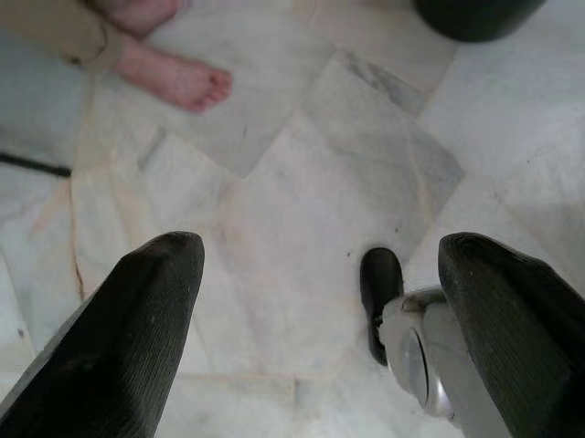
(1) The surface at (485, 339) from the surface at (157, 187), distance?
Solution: around 69.2 centimeters
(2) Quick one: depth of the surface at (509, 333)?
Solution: around 6.9 centimeters
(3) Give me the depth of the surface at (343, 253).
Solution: around 64.5 centimeters
